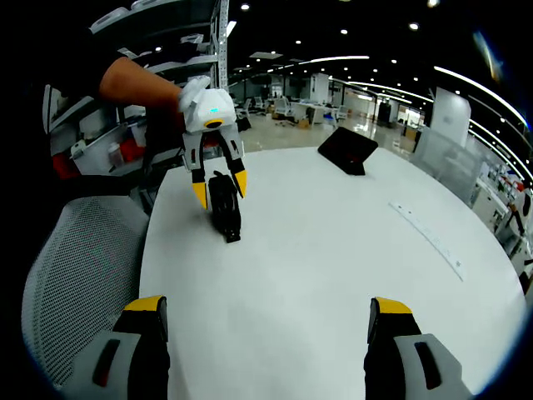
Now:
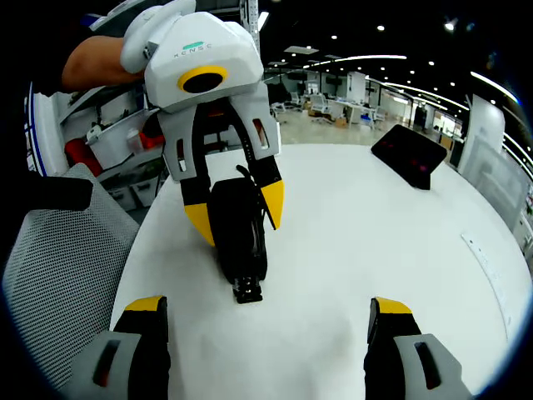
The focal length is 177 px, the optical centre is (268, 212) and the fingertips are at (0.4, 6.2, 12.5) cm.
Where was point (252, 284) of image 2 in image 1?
[234, 230]
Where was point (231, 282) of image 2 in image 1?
[221, 231]
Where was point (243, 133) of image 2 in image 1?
[225, 147]
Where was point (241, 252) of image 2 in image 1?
[226, 211]
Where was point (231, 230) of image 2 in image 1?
[221, 198]
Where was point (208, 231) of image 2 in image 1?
[206, 200]
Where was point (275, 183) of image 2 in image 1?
[242, 171]
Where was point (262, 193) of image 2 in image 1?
[236, 177]
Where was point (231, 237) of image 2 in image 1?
[221, 202]
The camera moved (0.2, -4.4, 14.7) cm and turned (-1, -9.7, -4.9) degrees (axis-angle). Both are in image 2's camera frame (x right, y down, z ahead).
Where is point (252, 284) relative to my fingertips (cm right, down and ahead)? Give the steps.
Same point in image 1: (234, 230)
Lens distortion: too large to triangulate
Estimated depth: about 15.7 cm
Right of the camera: about -1.5 cm
Down from the camera: about 6.8 cm
From the fingertips = (right, down, depth) - fingertips = (-1.5, 6.8, 15.7) - (0.4, 6.2, 12.5) = (-1.9, 0.6, 3.2) cm
Between the fingers? no
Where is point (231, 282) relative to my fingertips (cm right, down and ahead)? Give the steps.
Same point in image 1: (221, 231)
Lens distortion: too large to triangulate
Estimated depth: about 16.3 cm
Right of the camera: about -3.7 cm
Down from the camera: about 6.9 cm
From the fingertips = (right, down, depth) - fingertips = (-3.7, 6.9, 16.3) - (0.4, 6.2, 12.5) = (-4.1, 0.7, 3.8) cm
Between the fingers? no
